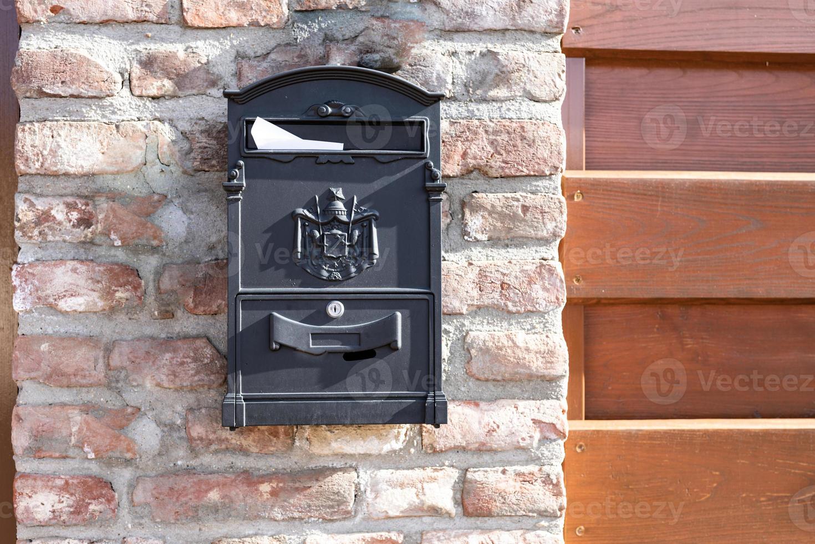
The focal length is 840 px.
larger object among the black mailbox @ (335,252) and the weathered brick @ (247,496)?
Answer: The black mailbox
Is the breadth of the black mailbox @ (335,252) smaller than 160 millimetres? Answer yes or no.
Answer: No
Estimate the distance between the camera and the weathered brick @ (247,496).
Answer: 987 millimetres
